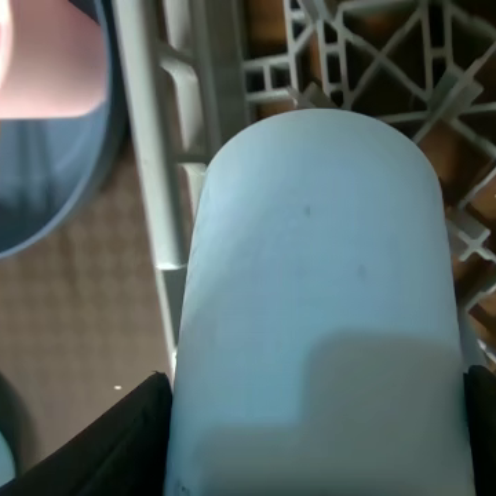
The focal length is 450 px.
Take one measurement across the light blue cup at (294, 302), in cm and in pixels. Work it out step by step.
True size ≈ 5.5 cm
Edge pixels: (183, 302), (453, 302)
Apparent size = 453 - 183 = 270 px
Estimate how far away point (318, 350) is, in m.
0.073
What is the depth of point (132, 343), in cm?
28.5
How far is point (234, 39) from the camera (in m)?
0.221
